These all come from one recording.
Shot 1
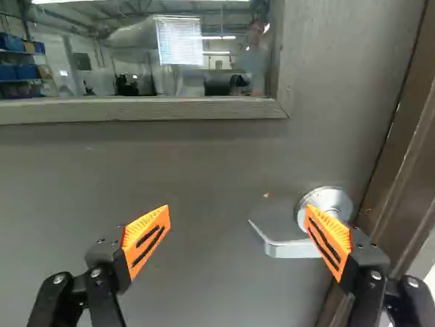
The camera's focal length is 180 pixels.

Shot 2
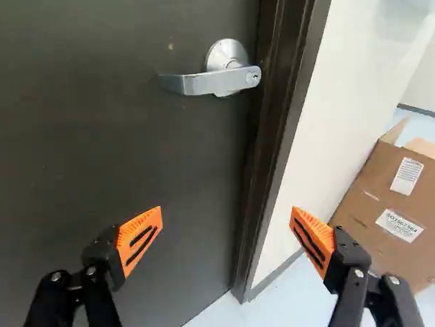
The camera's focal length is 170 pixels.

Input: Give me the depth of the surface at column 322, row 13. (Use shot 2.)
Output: 24.6 centimetres
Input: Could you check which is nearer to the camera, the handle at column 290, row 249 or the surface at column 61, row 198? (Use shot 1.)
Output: The handle at column 290, row 249
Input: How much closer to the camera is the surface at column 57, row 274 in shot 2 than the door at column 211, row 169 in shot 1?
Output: 14.2 centimetres
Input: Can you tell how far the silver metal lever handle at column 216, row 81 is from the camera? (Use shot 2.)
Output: 22.5 centimetres
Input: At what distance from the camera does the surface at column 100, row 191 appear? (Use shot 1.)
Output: 26.0 centimetres
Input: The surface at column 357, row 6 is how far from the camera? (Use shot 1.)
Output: 18.0 centimetres
